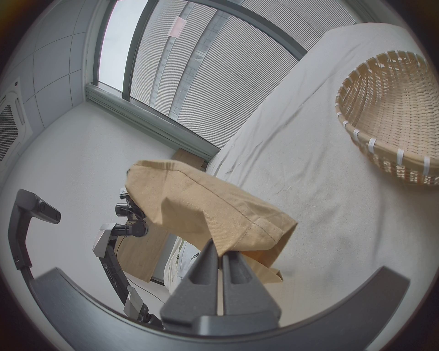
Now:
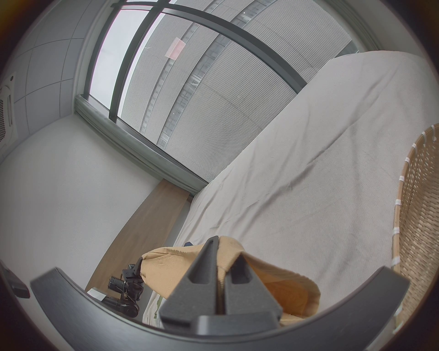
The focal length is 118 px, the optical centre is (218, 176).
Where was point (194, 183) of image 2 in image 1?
[208, 149]
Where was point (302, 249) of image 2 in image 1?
[294, 155]
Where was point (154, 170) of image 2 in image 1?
[170, 141]
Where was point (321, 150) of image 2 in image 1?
[307, 97]
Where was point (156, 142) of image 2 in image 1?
[168, 115]
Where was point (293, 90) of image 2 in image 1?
[295, 58]
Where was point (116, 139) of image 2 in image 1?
[131, 117]
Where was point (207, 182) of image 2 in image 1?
[219, 148]
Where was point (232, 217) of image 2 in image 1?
[243, 159]
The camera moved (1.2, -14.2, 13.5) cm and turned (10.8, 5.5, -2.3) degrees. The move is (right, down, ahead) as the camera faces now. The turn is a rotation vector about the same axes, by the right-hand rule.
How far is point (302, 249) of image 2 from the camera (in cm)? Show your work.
In image 1: (294, 155)
Lens distortion: too large to triangulate
Estimated depth ≈ 18.6 cm
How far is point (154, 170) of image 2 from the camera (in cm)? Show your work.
In image 1: (170, 141)
Lens distortion: too large to triangulate
Estimated depth ≈ 132.3 cm
